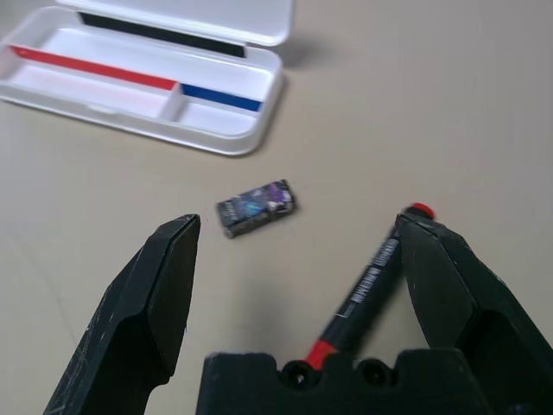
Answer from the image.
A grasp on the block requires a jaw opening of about 2.1cm.
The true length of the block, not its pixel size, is 4.3cm.
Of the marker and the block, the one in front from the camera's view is the marker.
